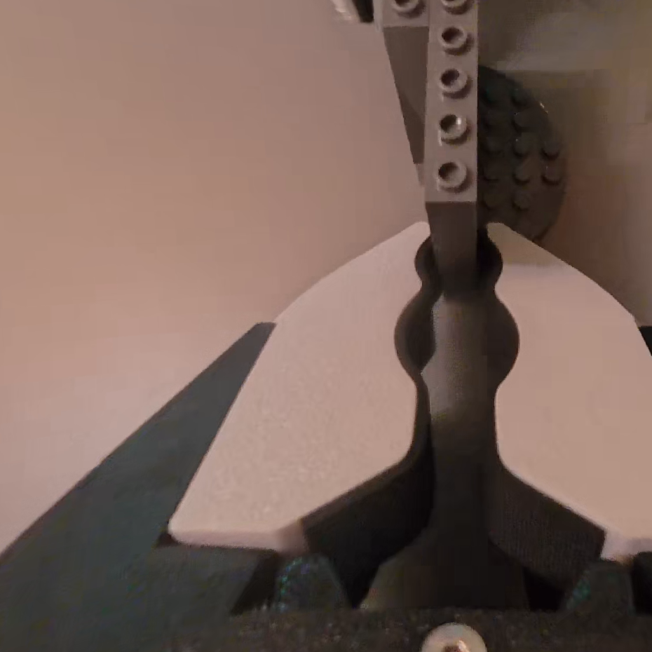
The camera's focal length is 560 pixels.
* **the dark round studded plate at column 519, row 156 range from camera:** 14.2 cm
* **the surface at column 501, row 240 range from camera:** 11.1 cm
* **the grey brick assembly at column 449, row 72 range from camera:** 8.3 cm
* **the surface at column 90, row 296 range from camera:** 18.5 cm
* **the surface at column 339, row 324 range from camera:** 9.5 cm
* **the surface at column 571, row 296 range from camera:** 9.3 cm
